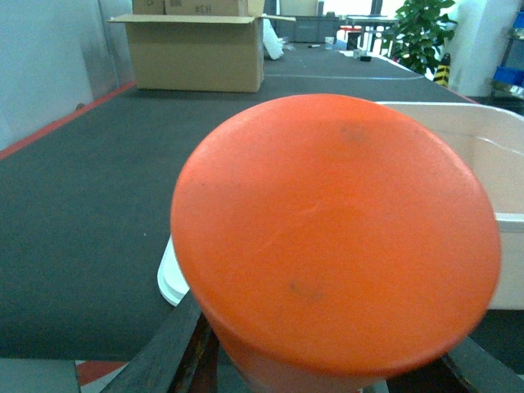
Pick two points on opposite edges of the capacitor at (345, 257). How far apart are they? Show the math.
True size ≈ 5.8 cm
Edge pixels: (268, 101), (403, 372)
Apparent size = sqrt((403 - 268)^2 + (372 - 101)^2) = 303 px
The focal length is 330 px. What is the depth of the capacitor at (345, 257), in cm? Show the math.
Depth = focal length * true size / apparent size = 330 * 5.8 / 303 = 6.3 cm
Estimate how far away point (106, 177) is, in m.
0.635
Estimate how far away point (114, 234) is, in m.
0.479
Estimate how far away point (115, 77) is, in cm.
128.3
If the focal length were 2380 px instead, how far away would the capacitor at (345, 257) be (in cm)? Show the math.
Depth = focal length * true size / apparent size = 2380 * 5.8 / 303 = 45.6 cm
